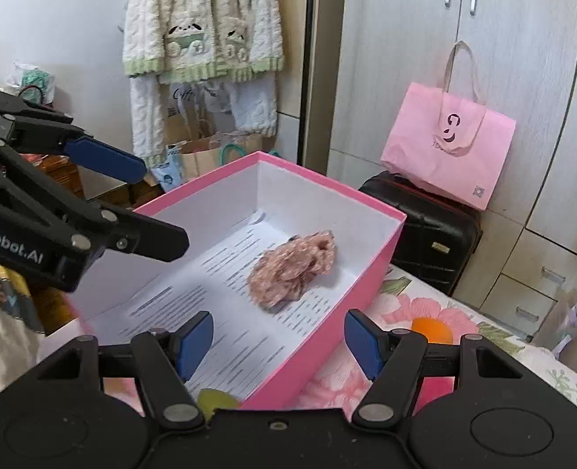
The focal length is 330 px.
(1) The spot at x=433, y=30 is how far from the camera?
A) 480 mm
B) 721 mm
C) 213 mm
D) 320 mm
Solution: B
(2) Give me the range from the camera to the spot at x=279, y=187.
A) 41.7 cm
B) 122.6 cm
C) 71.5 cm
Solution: A
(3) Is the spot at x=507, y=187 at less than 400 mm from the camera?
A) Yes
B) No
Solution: B
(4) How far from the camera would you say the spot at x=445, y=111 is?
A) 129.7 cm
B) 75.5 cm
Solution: B
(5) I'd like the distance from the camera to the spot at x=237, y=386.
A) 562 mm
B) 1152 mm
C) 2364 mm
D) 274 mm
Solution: D
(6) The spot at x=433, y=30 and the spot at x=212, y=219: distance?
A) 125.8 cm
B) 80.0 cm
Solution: B
